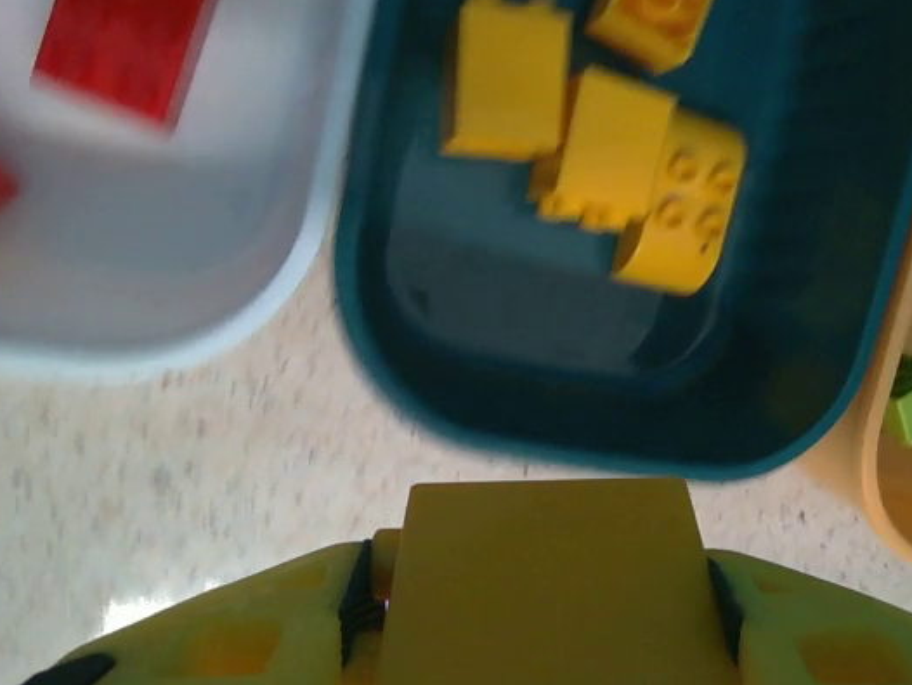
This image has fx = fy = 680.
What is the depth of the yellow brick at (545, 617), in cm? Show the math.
Actual size ≈ 3.8 cm
Edge pixels: (387, 617), (720, 617)
Size in pixels = 720 - 387 = 333 px
Distance from the camera = focal length × actual size / size in pixels = 680 × 3.8 / 333 = 7.8 cm
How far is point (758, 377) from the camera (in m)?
0.246
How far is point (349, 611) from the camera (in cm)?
7.7
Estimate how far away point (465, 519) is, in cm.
9.0
